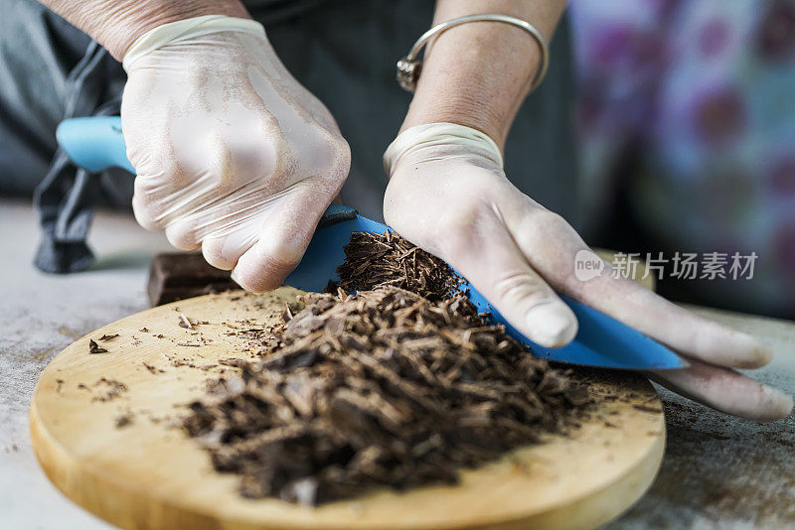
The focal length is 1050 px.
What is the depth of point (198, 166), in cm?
49.2
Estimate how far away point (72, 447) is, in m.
0.385
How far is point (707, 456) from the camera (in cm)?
43.2
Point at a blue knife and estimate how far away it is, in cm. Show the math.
Pixel: (339, 230)
Opposite edges: (61, 136), (682, 364)
Size in pixels = √((682 - 61)² + (364 - 136)²) = 662 px
True size ≈ 31.4 cm
Depth = focal length × true size / size in pixels = 1050 × 31.4 / 662 = 49.8 cm
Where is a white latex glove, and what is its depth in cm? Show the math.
Pixel: (542, 263)
Opposite edges: (384, 156), (783, 415)
Size in pixels = √((783 - 384)² + (415 - 156)²) = 476 px
True size ≈ 20.0 cm
Depth = focal length × true size / size in pixels = 1050 × 20.0 / 476 = 44.1 cm
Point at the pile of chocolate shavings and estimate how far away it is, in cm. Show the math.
Pixel: (380, 392)
Opposite edges: (183, 425), (567, 374)
Size in pixels = √((567 - 183)² + (425 - 374)²) = 387 px
True size ≈ 14.3 cm
Depth = focal length × true size / size in pixels = 1050 × 14.3 / 387 = 38.8 cm
